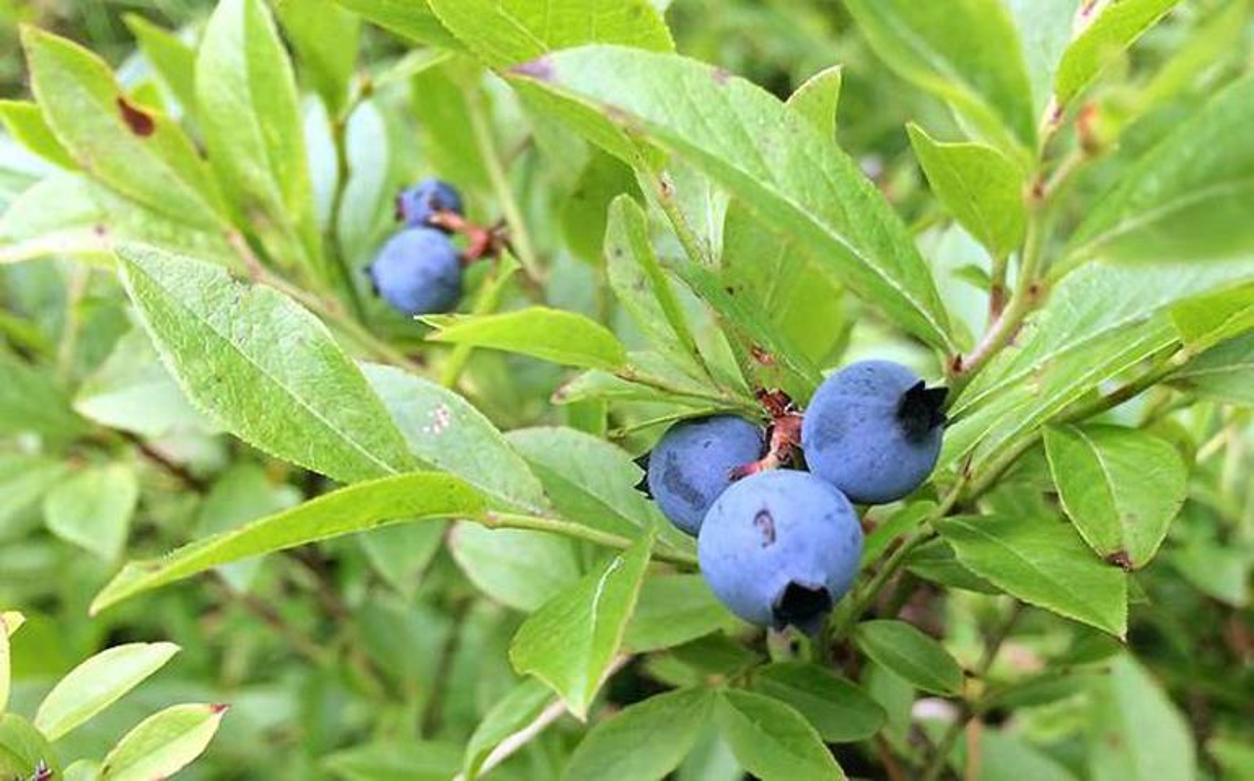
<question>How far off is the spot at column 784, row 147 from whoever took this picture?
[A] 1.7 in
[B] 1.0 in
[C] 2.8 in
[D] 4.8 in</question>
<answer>D</answer>
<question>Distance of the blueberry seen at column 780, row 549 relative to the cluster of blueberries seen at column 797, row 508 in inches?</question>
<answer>0.1 in</answer>
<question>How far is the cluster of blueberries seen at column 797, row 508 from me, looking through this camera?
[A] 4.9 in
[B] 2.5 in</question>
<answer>A</answer>
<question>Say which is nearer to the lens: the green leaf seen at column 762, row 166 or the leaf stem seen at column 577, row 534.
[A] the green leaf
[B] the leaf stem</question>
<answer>A</answer>
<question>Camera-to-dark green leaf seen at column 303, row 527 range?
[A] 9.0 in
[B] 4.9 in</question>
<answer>B</answer>
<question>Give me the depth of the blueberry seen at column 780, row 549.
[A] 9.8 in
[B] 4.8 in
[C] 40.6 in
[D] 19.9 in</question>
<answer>B</answer>
